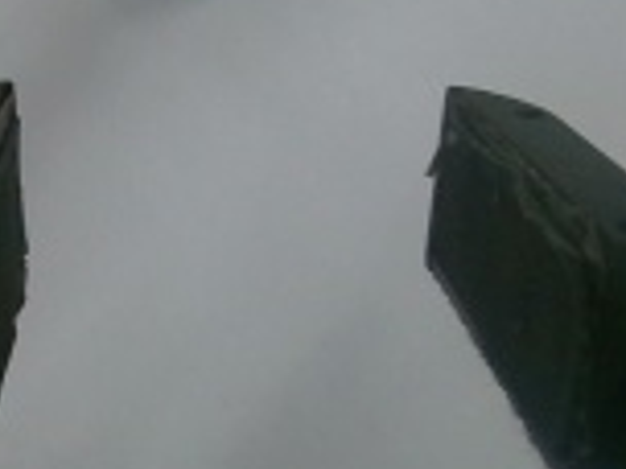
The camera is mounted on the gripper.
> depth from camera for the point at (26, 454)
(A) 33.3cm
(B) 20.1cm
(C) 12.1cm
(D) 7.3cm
B
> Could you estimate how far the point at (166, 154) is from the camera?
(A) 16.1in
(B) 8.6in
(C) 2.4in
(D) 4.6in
B
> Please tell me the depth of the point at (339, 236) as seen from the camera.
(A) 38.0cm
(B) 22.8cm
B
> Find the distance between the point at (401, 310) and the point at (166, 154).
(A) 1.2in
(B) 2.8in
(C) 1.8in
B
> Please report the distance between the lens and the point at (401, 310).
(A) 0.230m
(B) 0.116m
A
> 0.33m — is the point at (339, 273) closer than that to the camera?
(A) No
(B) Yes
B
